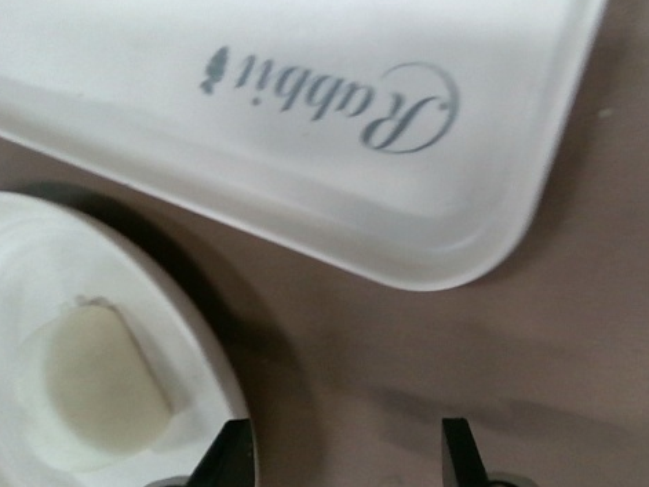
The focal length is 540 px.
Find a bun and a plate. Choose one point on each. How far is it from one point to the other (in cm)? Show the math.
Bun: pixel (95, 393), depth ≈ 21.3 cm
Plate: pixel (6, 249), depth ≈ 22.8 cm
Offset across the image ≈ 7.5 cm
Depth offset = 22.8 - 21.3 = 1.5 cm
Total distance = sqrt(offset across the image^2 + depth offset^2) = sqrt(7.5^2 + 1.5^2) = 7.6 cm
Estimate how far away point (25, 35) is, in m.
0.207
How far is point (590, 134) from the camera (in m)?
0.141
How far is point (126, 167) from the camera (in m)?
0.196
